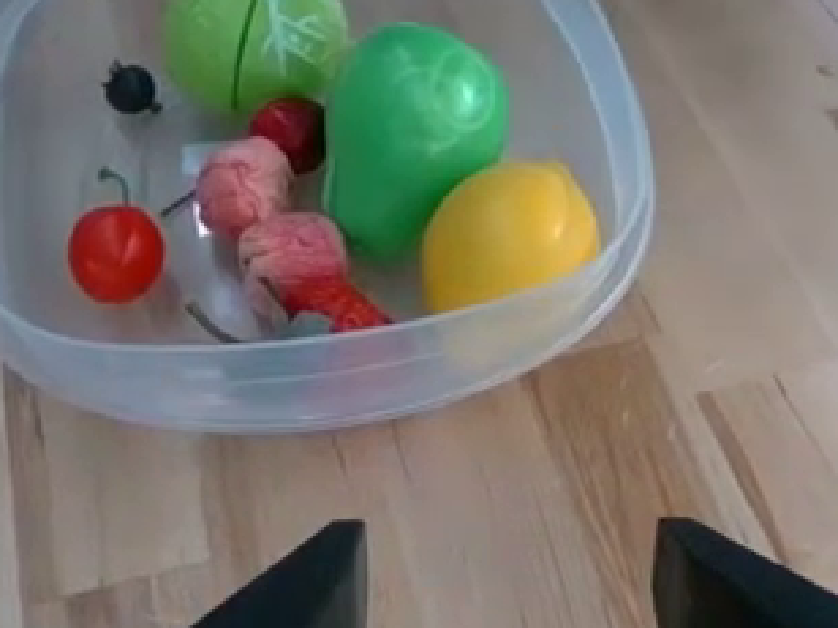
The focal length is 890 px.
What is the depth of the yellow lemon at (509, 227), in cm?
21.9
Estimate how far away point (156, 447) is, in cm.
22.4
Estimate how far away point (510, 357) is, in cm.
20.9
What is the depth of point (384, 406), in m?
0.203
